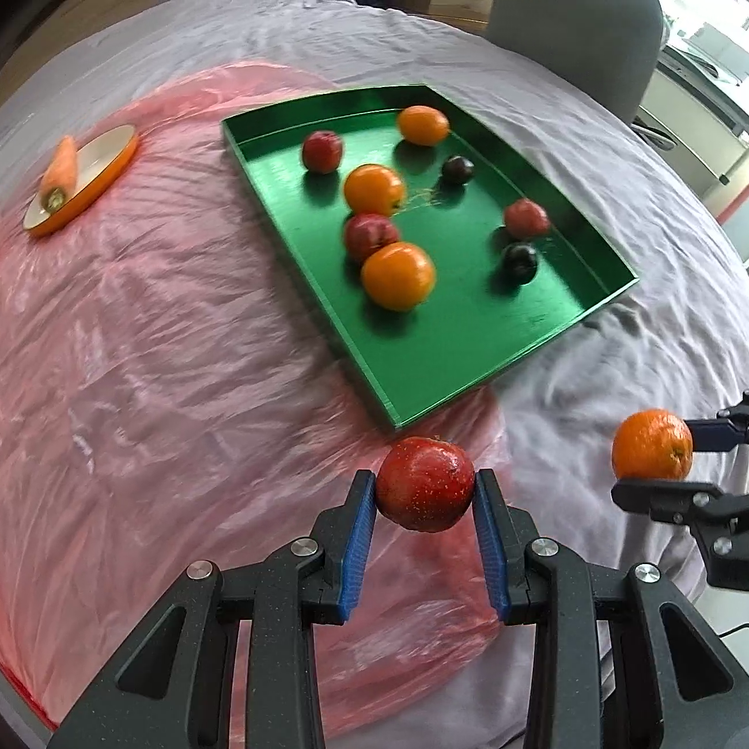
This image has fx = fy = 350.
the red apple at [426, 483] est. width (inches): 1.2
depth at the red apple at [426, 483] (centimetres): 10.5
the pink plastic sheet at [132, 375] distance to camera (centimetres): 15.7
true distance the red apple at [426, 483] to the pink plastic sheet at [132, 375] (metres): 0.183
